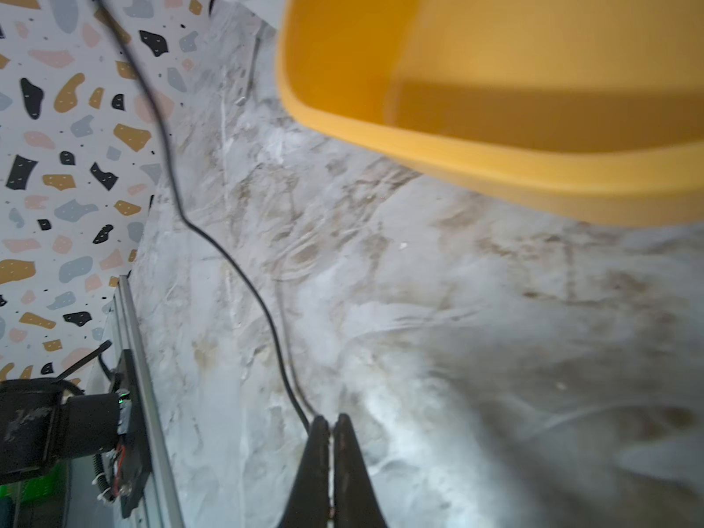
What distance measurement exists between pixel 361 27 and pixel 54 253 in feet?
2.12

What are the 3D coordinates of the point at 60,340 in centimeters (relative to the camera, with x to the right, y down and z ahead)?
(-57.5, 14.1, 54.6)

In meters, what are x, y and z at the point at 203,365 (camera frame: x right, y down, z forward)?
(-0.134, 0.086, 0.259)

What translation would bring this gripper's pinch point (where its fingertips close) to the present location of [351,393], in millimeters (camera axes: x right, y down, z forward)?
(7, 11, 55)

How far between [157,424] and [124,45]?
54.2 centimetres

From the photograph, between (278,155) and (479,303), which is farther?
(278,155)

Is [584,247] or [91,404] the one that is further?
[91,404]

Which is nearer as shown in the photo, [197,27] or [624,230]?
[624,230]

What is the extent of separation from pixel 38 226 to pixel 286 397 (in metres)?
0.59

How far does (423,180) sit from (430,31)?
0.07 metres

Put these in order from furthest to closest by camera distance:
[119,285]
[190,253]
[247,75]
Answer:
[119,285], [190,253], [247,75]

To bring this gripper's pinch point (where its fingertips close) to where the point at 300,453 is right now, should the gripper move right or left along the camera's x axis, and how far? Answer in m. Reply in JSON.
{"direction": "left", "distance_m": 0.021}

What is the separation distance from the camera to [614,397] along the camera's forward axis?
90 millimetres

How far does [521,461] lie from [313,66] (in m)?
0.16

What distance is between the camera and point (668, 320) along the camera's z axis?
0.09m

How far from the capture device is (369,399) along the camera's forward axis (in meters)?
0.14

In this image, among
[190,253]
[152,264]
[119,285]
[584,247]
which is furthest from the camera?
[119,285]

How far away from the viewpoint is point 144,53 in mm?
473

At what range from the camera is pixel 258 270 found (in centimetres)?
22.6

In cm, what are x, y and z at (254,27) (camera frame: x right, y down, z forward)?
(-10.7, -24.2, 31.4)

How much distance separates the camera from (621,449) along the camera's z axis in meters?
0.09

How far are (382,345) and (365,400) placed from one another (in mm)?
26

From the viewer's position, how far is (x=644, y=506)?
0.08 m

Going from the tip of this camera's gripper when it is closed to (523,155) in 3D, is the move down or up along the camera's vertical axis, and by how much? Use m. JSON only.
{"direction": "up", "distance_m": 0.067}

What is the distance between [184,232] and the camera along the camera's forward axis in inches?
14.03

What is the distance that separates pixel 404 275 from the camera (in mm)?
142

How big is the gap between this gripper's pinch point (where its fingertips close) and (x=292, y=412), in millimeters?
91
